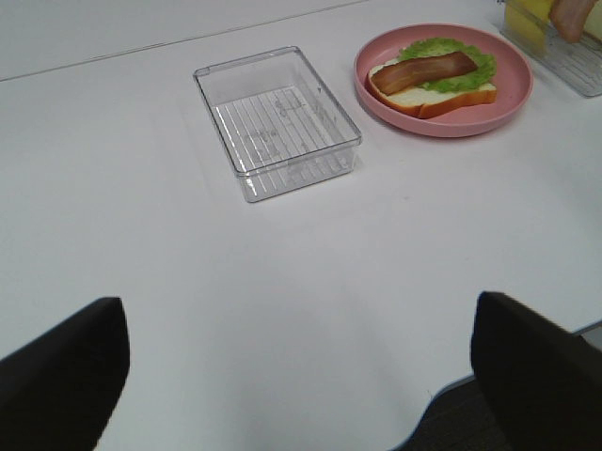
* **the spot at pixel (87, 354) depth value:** 9.9 centimeters
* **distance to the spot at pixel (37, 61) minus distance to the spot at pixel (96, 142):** 11.7 centimeters
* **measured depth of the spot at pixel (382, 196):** 47.7 centimeters
